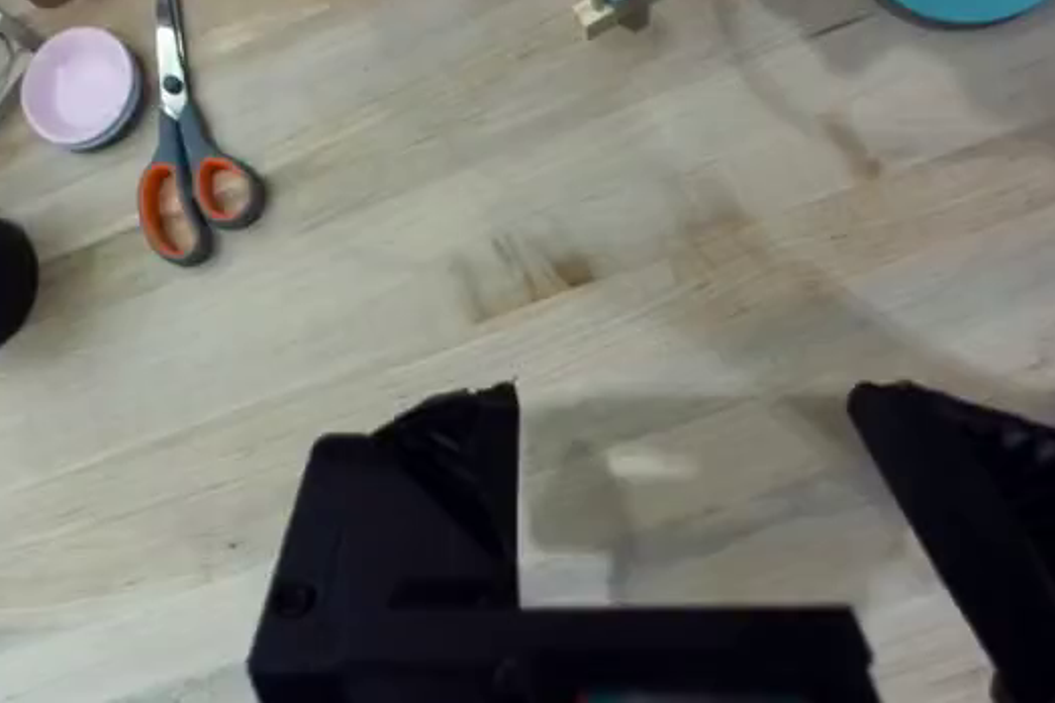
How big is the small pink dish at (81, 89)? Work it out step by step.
True size: about 7.9 cm
Edge pixels: (62, 146), (101, 31)
Size in the image = sqrt((101 - 62)^2 + (146 - 31)^2) = 121 px
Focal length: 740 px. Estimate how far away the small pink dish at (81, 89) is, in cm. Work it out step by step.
Distance = focal length * true size / size in the image = 740 * 7.9 / 121 = 48.3 cm
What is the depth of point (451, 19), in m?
0.454
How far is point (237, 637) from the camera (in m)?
0.418
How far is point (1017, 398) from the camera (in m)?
0.370
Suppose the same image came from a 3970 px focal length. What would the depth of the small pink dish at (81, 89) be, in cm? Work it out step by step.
Distance = focal length * true size / size in the image = 3970 * 7.9 / 121 = 259.2 cm
